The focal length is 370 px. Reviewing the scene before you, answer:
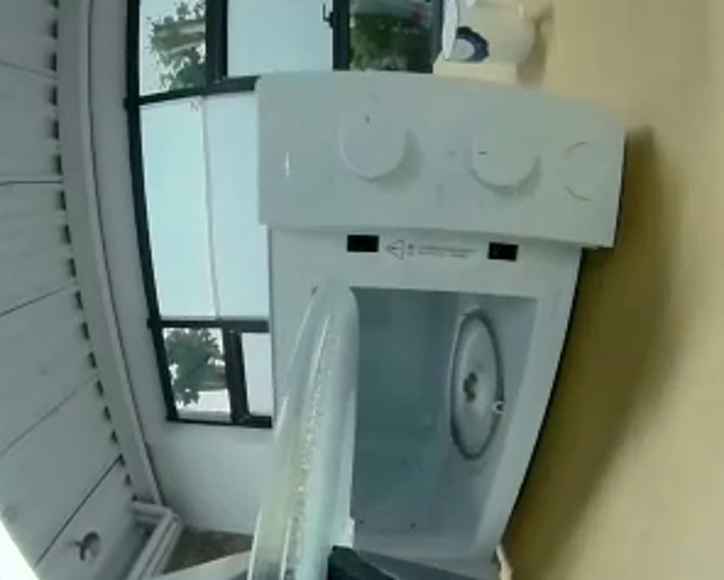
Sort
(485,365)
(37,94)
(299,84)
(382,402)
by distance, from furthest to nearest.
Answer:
(37,94)
(382,402)
(485,365)
(299,84)

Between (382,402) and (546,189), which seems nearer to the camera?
(546,189)

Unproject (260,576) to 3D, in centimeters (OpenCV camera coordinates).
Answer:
(-2.4, 6.9, 7.1)

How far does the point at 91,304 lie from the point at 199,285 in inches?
31.61

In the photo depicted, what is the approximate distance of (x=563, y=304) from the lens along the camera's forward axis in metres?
0.263

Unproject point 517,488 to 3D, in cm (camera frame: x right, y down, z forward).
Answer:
(14.8, 17.4, 29.6)

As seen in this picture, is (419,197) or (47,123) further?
(47,123)

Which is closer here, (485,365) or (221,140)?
(485,365)

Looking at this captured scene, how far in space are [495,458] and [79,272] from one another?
284.7 cm

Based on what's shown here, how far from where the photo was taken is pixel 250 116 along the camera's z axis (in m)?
2.344

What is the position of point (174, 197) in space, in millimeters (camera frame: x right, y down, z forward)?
(-1295, -703, 2463)

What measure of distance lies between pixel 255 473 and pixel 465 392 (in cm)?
290.5

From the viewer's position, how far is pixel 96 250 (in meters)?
2.201

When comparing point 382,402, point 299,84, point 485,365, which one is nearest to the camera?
point 299,84

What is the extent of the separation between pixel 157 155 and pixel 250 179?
71.9 cm

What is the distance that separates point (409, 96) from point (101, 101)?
287.6 cm

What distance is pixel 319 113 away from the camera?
211 mm

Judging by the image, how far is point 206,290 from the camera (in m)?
2.602

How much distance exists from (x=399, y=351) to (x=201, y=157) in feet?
7.913

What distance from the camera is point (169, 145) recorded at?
2387 mm

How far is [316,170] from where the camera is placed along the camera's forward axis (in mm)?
220

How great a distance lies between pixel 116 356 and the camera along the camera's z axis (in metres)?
2.354

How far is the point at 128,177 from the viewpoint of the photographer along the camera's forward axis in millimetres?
2414
